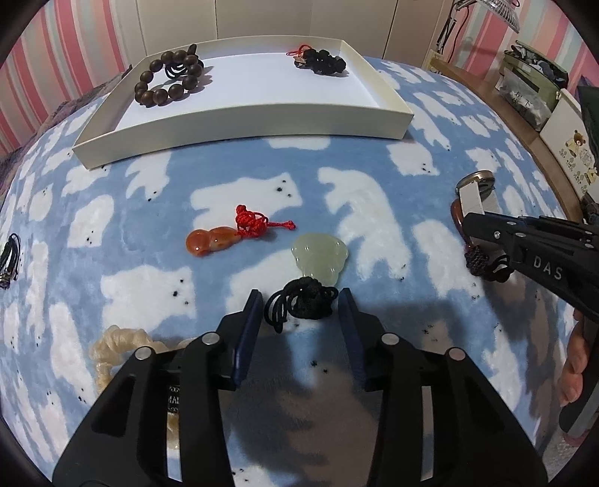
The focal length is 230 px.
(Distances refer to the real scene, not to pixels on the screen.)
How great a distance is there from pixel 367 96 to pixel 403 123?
0.091m

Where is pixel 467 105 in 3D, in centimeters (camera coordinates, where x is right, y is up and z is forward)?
(31.6, 25.1, 29.4)

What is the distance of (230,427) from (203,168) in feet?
0.597

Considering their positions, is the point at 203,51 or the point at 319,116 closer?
the point at 319,116

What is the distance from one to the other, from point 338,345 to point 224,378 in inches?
3.01

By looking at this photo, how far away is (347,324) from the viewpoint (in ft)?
0.316

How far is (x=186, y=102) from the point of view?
0.209 metres

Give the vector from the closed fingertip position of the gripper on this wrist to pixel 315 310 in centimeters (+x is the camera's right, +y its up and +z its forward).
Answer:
(0.9, -0.3, -1.2)

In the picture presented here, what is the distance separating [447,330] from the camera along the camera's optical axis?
126 mm

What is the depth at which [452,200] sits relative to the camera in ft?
0.589

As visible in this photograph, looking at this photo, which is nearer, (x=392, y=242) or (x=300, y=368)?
(x=300, y=368)

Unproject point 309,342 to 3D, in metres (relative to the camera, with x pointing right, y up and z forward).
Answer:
(0.005, -0.057, 0.119)

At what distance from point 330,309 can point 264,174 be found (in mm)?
108

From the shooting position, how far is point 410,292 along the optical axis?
0.137m

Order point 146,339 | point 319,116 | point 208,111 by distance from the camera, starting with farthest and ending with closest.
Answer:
point 319,116 > point 208,111 > point 146,339

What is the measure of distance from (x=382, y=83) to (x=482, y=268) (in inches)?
8.67

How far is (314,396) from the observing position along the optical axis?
0.346 ft

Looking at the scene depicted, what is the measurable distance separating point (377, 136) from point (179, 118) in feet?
0.589

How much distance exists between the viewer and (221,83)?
0.230 m

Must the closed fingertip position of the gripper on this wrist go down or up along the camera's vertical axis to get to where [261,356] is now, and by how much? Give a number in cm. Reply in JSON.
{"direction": "down", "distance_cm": 2.9}

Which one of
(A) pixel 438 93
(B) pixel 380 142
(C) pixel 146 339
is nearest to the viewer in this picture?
(C) pixel 146 339

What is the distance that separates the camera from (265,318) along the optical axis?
122mm

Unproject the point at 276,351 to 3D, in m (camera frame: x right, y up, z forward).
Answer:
(-0.013, -0.061, 0.116)

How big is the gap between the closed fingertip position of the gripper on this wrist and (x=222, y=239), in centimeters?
5.9

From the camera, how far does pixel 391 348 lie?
0.068 m

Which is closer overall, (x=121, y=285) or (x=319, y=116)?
(x=121, y=285)

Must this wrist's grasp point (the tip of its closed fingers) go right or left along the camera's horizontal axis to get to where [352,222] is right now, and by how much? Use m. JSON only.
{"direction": "right", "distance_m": 0.037}
